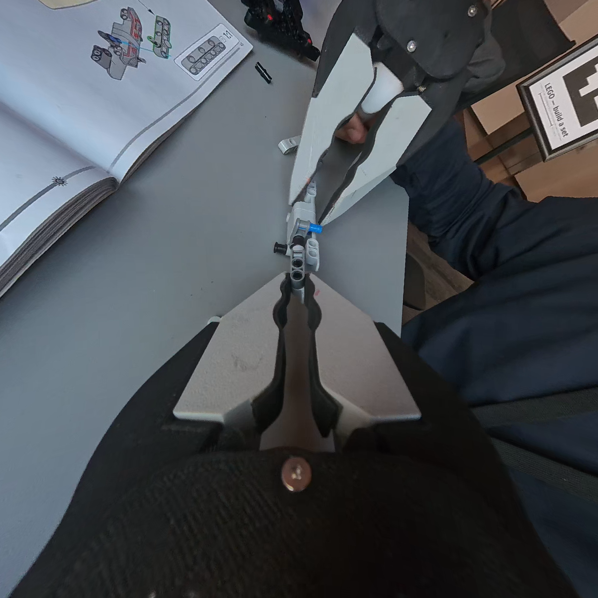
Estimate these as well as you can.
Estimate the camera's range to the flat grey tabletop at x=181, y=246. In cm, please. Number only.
14
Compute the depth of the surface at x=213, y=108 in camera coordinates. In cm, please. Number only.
18
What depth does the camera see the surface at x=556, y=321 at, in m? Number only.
0.22
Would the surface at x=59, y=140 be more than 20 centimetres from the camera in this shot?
no
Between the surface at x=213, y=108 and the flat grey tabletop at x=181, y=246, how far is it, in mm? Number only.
115
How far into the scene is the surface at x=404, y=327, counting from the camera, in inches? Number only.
13
